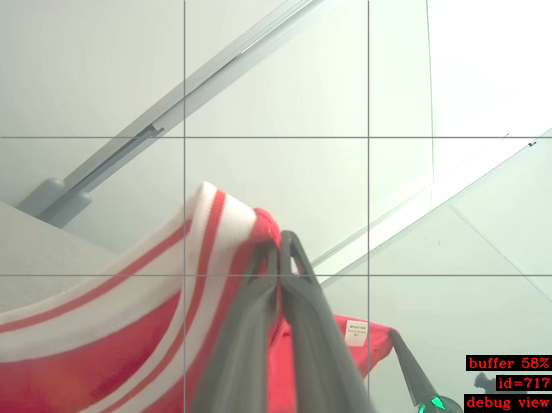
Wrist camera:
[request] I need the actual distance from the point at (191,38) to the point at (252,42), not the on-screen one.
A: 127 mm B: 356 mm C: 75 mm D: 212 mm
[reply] A
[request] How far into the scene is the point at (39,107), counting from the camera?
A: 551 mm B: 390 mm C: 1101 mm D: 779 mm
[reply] A
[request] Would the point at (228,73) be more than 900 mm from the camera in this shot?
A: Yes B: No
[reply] B
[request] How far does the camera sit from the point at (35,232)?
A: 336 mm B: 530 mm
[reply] A
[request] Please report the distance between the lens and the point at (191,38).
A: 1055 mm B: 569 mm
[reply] B
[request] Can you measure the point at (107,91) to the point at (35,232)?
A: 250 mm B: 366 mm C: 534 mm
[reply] B
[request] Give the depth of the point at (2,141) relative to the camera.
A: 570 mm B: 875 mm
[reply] A
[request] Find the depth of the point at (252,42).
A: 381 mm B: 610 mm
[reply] B
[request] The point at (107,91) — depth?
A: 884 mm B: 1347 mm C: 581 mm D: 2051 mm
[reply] C
